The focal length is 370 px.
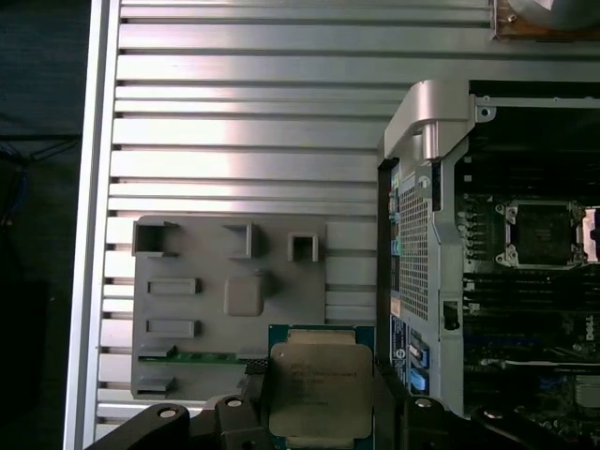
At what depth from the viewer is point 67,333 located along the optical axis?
125.3 cm

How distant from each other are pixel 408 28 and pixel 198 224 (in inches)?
13.54

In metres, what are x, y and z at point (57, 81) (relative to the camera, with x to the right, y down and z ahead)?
(-0.879, -0.540, 1.344)

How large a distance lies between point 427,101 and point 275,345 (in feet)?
0.68

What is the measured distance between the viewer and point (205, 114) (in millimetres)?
445

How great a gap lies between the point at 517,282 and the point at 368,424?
12.82 inches

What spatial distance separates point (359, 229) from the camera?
43.0 cm

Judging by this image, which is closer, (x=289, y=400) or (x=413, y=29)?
(x=289, y=400)

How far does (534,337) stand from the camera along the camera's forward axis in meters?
0.40

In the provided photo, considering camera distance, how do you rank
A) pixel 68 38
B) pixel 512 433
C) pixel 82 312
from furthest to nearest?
1. pixel 68 38
2. pixel 82 312
3. pixel 512 433

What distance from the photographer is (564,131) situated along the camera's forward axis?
0.33 m

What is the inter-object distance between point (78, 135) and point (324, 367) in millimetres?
1294

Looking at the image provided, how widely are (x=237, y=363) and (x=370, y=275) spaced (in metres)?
0.17

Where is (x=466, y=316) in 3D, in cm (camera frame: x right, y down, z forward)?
(18.1, 9.4, 39.8)

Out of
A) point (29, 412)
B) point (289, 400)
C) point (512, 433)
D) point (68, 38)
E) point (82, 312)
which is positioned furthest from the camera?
point (68, 38)

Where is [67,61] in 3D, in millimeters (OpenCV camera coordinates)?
(-848, -615, 1349)

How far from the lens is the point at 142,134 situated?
44.5cm

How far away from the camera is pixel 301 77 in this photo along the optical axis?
1.460ft

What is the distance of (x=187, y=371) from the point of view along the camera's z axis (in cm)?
41.7

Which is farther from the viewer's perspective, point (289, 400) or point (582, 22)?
point (582, 22)

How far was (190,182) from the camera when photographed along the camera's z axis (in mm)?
440

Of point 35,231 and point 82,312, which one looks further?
point 35,231

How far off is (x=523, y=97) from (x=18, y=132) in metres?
1.61
